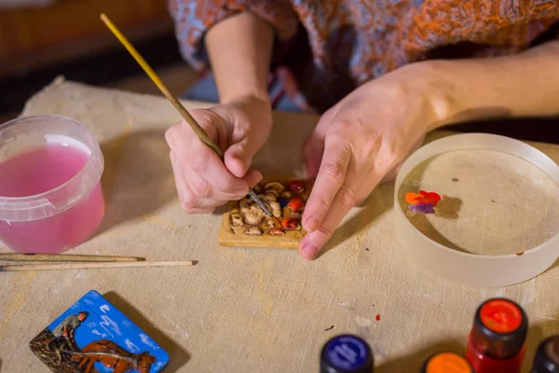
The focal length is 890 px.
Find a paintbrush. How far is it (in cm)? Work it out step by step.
Pixel: (179, 105)
Edge pixels: (102, 14), (278, 223)
Span in pixels = sqrt((278 - 102)**2 + (223 - 14)**2) = 273 px
Real span ~ 16.3 cm
Depth = focal length * real span / span in pixels = 890 * 16.3 / 273 = 53.1 cm
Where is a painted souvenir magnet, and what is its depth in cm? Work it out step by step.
Pixel: (261, 224)
Edge pixels: (218, 241), (309, 194)
Span in pixels = sqrt((309 - 218)**2 + (241 - 194)**2) = 102 px
Real span ~ 6.6 cm
Depth = focal length * real span / span in pixels = 890 * 6.6 / 102 = 57.6 cm
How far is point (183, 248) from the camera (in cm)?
56.6
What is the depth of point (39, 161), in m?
0.58
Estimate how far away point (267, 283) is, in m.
0.54
